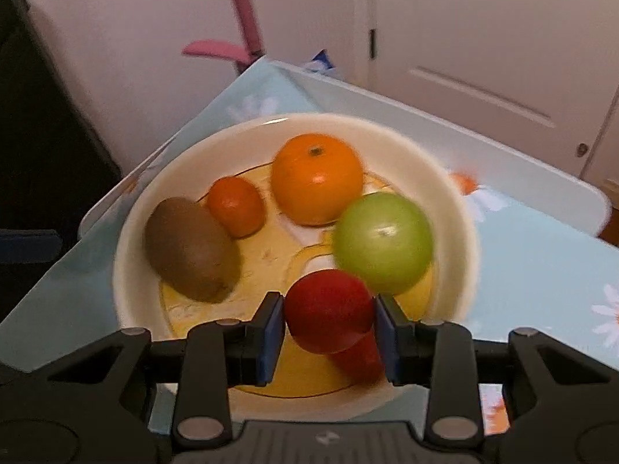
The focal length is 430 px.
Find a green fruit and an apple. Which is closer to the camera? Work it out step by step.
Green fruit: at (382, 237), depth ≈ 19.9 cm
Apple: at (327, 305), depth ≈ 12.8 cm
Depths: 12.8 < 19.9
Closer to the camera: apple
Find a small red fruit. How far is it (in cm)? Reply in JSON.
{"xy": [360, 360], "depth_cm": 19.0}
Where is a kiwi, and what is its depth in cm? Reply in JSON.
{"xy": [189, 248], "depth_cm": 21.6}
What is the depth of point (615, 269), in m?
0.230
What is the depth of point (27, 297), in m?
0.222
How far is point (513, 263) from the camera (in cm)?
24.3
